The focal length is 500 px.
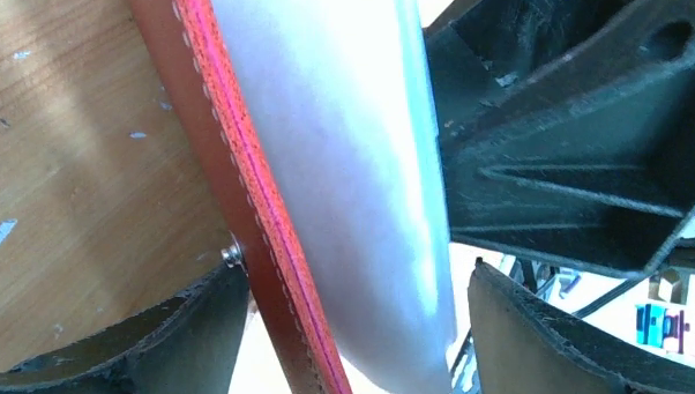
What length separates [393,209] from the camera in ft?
0.366

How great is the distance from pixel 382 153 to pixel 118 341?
6.1cm

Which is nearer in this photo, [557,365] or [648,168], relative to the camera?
[557,365]

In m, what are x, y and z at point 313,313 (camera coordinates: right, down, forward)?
(-0.007, 0.023, 0.097)

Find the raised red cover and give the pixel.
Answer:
(255, 218)

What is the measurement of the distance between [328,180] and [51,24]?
0.223ft

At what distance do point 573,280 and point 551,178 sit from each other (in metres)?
0.347

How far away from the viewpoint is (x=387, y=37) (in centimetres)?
9.9

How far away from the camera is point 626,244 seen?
13.2 cm

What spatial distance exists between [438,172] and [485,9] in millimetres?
54

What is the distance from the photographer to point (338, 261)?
0.390 feet

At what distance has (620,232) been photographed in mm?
134

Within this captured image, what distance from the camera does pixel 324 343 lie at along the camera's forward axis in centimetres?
9.8

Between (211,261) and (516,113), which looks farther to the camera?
(211,261)

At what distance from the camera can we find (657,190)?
0.119 meters

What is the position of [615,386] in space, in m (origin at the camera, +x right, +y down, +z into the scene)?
(0.036, 0.025, 0.064)

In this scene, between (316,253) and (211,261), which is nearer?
(316,253)

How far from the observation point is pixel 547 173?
121 millimetres
